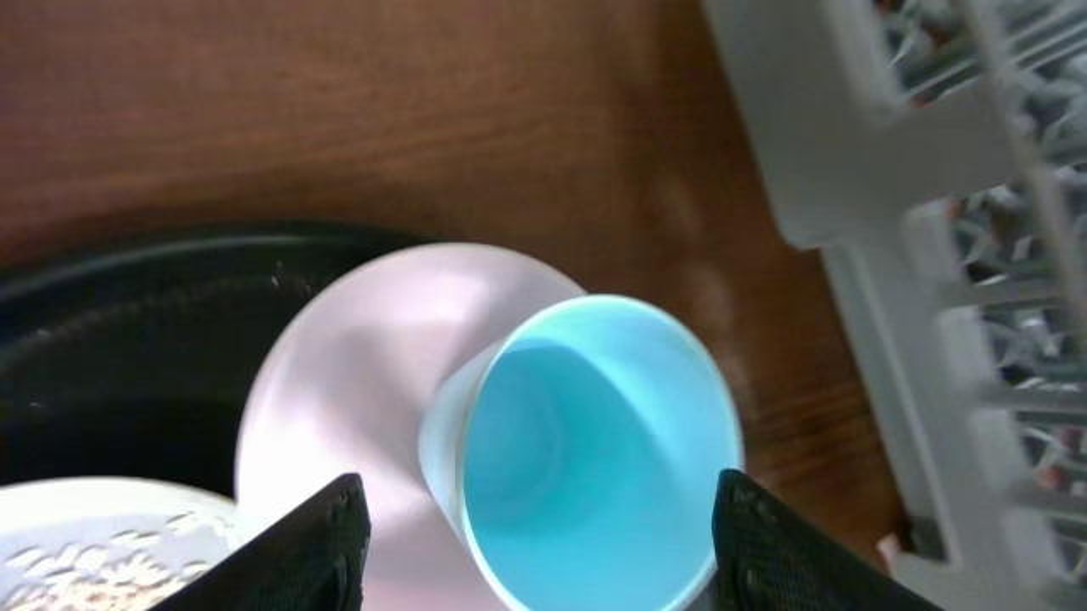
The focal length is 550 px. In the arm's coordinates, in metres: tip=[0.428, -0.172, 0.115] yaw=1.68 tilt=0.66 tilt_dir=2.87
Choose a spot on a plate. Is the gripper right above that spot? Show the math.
Plate: pixel (439, 297)
Where the gripper would land: (454, 440)
Gap right in the image ≈ -0.011 m
Gap up in the image ≈ 0.047 m
Image right, in the arm's axes = (cos(yaw), sin(yaw)) = (cos(1.68), sin(1.68)) = (-0.109, 0.994)
Image up, in the arm's axes = (-sin(yaw), cos(yaw)) = (-0.994, -0.109)
Move = gap right × image right + gap up × image up = -0.011 × (-0.109, 0.994) + 0.047 × (-0.994, -0.109) = (-0.046, -0.016) m
Goal = tip + move = (0.428, -0.172) + (-0.046, -0.016) = (0.382, -0.188) m
Length of the move = √((-0.046)² + (-0.016)²) = 0.049 m
Lined up (within 0.02 m)? 0.049 ≥ 0.02, so no
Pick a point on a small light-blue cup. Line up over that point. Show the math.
Small light-blue cup: pixel (580, 438)
Where the gripper would land: (454, 440)
Gap right in the image ≈ 0.040 m
Gap up in the image ≈ 0.002 m
Image right, in the arm's axes = (cos(yaw), sin(yaw)) = (cos(1.68), sin(1.68)) = (-0.109, 0.994)
Image up, in the arm's axes = (-sin(yaw), cos(yaw)) = (-0.994, -0.109)
Move = gap right × image right + gap up × image up = 0.040 × (-0.109, 0.994) + 0.002 × (-0.994, -0.109) = (-0.006, 0.040) m
Goal = tip + move = (0.428, -0.172) + (-0.006, 0.040) = (0.422, -0.132) m
Length of the move = √((-0.006)² + 0.040²) = 0.040 m
Lined up before the move (within 0.02 m)? 0.040 ≥ 0.02, so no
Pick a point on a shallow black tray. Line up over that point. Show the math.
Shallow black tray: pixel (145, 319)
Where the gripper would land: (454, 440)
Gap right in the image ≈ -0.105 m
Gap up in the image ≈ 0.041 m
Image right, in the arm's axes = (cos(yaw), sin(yaw)) = (cos(1.68), sin(1.68)) = (-0.109, 0.994)
Image up, in the arm's axes = (-sin(yaw), cos(yaw)) = (-0.994, -0.109)
Move = gap right × image right + gap up × image up = -0.105 × (-0.109, 0.994) + 0.041 × (-0.994, -0.109) = (-0.029, -0.109) m
Goal = tip + move = (0.428, -0.172) + (-0.029, -0.109) = (0.399, -0.281) m
Length of the move = √((-0.029)² + (-0.109)²) = 0.113 m
Lined up before the move (within 0.02 m)? 0.113 ≥ 0.02, so no
